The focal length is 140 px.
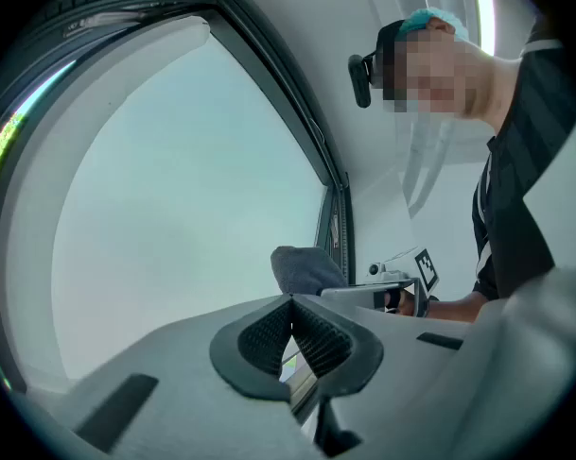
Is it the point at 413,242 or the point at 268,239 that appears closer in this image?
the point at 268,239

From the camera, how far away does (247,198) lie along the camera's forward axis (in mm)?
326

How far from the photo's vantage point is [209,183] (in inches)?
9.66

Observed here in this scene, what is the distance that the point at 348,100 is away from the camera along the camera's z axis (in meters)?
0.374

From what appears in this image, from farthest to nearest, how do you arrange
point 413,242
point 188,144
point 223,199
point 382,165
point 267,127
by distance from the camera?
point 382,165 → point 413,242 → point 267,127 → point 223,199 → point 188,144

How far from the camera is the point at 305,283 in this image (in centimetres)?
15.2

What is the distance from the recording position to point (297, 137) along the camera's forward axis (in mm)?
463

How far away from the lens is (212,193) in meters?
0.252

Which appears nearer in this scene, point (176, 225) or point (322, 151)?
point (176, 225)

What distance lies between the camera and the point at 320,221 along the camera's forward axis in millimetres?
688

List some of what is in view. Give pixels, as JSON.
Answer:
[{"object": "cloth", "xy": [303, 268]}]

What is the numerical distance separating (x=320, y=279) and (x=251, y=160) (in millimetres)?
310

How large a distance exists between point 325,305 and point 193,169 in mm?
280

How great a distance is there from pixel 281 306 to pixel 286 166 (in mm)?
439

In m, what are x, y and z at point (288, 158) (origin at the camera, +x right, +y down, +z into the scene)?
(0.003, -0.245, 0.454)

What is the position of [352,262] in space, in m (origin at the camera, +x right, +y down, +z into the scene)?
(0.278, 0.141, 0.581)

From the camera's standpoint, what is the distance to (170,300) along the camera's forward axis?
7.51 inches

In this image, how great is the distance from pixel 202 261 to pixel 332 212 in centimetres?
60.9
